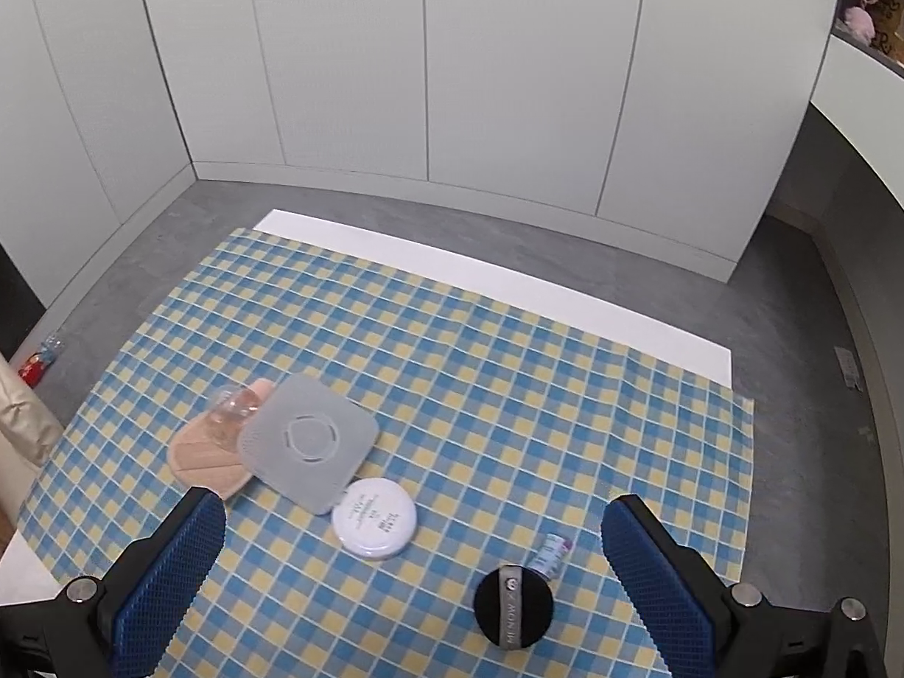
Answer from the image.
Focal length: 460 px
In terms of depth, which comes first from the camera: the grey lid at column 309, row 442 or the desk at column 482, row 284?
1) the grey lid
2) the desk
1)

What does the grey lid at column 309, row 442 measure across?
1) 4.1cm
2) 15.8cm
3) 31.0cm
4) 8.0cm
4)

